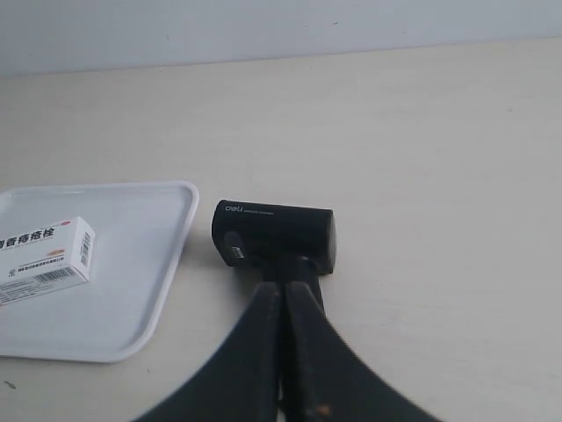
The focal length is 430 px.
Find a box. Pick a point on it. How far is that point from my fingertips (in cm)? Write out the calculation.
Where the fingertips would meet: at (285, 316), depth ≈ 12.0 cm
Box: at (47, 258), depth ≈ 39.4 cm
Ahead = object depth − fingertip depth = 39.4 − 12.0 = 27.4 cm
Right of the fingertips ≈ -21.1 cm
Down from the fingertips ≈ 2.4 cm
Straight-line distance = √(ahead² + right² + down²) = √(27.4² + (-21.1)² + 2.4²) = 34.7 cm
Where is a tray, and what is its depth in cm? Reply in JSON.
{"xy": [100, 320], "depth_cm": 37.6}
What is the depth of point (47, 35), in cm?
64.9
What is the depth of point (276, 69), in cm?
59.6
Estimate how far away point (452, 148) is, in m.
0.44
